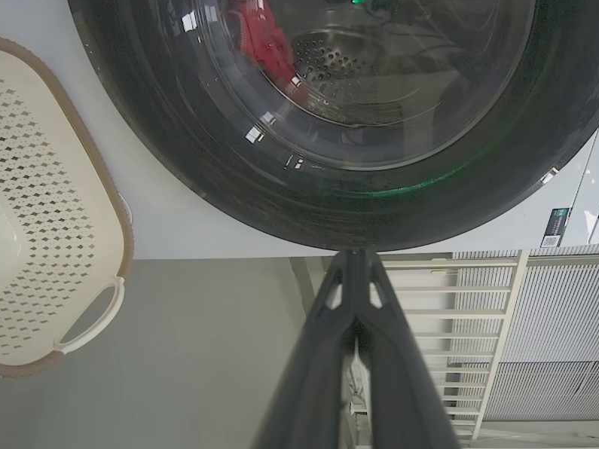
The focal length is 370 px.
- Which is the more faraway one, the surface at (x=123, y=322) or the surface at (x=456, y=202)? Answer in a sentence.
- The surface at (x=123, y=322) is farther.
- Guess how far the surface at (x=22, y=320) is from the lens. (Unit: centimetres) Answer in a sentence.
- It's about 44.5 cm away.
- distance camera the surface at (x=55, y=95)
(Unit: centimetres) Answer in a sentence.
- I'd estimate 42.0 cm.
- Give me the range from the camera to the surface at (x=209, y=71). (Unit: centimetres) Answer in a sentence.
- It's roughly 38.3 cm from the lens.
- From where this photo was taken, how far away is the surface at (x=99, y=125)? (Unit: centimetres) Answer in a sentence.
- That's 45.0 cm.
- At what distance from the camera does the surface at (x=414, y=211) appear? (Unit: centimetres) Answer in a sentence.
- It's roughly 39.6 cm from the lens.
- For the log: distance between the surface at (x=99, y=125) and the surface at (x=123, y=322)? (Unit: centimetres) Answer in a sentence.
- It comes to 39.8 cm.
